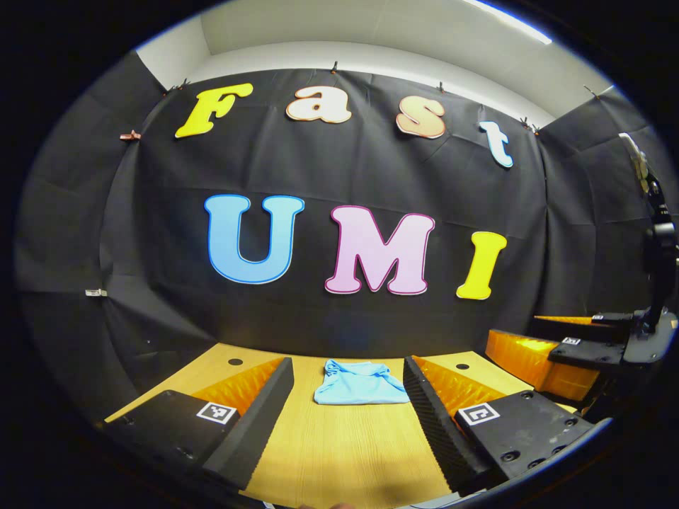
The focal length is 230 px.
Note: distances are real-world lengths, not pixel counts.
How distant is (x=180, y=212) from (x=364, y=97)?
0.819 meters

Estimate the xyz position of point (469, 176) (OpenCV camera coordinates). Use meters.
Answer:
(0.481, -0.337, 0.713)

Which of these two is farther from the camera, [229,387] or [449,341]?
[449,341]

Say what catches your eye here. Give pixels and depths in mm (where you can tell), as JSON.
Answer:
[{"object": "wooden table", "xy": [337, 444]}, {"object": "dark stand", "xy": [659, 241]}, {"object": "light blue shirt", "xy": [360, 383], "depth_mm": 593}]

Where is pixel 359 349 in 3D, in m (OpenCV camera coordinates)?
(0.067, 0.391, 0.768)

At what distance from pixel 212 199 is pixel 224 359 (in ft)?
2.012

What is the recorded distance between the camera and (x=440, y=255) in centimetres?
73.5

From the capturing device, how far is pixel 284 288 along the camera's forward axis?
0.695 metres

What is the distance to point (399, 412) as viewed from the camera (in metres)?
0.450

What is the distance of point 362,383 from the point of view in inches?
23.38

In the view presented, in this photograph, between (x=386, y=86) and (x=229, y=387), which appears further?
(x=386, y=86)

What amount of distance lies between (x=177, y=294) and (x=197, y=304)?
8.9 centimetres

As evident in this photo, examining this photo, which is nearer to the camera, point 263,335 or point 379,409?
point 379,409

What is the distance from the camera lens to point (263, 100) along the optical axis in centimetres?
64.1

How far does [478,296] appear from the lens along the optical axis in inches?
29.81

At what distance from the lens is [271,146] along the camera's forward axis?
65.9cm

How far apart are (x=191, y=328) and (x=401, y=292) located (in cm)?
78.8

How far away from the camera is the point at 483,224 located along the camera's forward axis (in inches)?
28.69
